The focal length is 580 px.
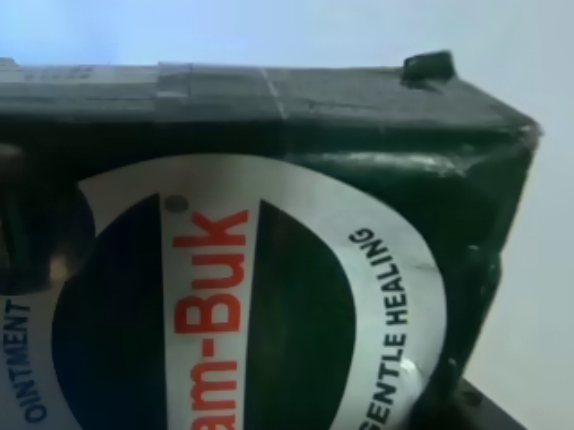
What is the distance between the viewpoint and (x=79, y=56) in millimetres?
206

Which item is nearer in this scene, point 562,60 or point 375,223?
point 375,223

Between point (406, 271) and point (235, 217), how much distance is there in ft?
0.066

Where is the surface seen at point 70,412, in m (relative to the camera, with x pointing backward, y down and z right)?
(-0.067, 0.023, -0.025)

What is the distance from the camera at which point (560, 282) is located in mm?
340

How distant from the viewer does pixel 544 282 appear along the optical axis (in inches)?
13.25

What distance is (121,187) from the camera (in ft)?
0.193

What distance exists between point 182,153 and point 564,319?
34.0 centimetres

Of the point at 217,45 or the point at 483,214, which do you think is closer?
the point at 483,214

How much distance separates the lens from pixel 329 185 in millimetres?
62

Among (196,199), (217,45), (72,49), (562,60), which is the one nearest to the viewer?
(196,199)

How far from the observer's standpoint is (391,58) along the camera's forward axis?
0.891ft

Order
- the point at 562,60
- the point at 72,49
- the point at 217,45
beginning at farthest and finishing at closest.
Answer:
the point at 562,60 > the point at 217,45 > the point at 72,49

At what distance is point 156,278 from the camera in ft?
0.207

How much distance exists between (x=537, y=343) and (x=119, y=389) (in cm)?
32.8

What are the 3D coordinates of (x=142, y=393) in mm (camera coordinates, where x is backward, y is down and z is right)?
(-68, 21, -17)

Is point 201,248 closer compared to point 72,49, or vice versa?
point 201,248

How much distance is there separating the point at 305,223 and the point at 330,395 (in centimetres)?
2.2

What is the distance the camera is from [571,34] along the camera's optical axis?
307mm

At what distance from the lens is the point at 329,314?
6.8 cm

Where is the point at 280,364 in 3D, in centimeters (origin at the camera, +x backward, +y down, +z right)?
(-6.9, 1.7, -0.1)

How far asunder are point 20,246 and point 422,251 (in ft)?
0.143

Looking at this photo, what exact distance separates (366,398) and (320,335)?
0.010m
